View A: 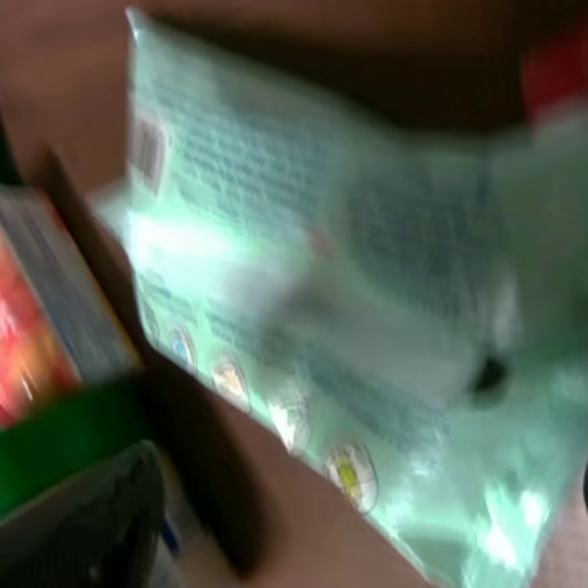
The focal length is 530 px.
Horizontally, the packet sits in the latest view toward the left.
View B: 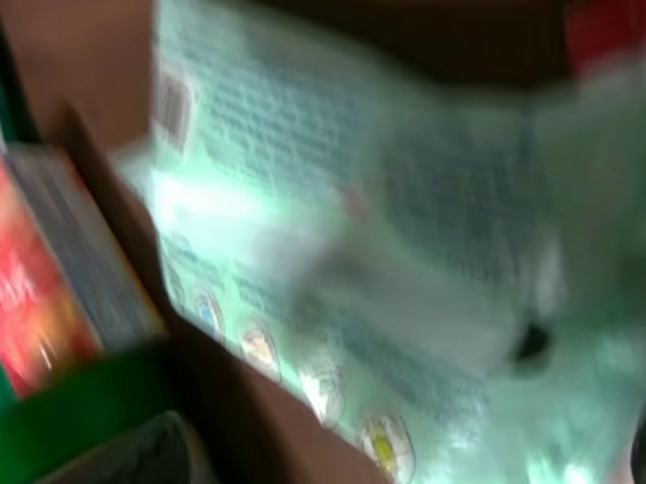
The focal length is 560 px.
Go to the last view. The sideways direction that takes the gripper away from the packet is right.
